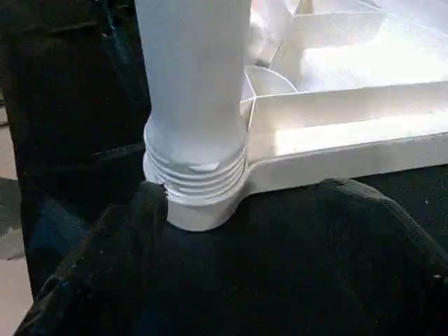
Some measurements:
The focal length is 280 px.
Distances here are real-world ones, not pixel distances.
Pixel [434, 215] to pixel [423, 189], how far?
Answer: I'd say 2.2 cm.
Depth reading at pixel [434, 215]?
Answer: 18.1 cm.
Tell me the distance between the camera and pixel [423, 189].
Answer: I'd estimate 19.4 cm.
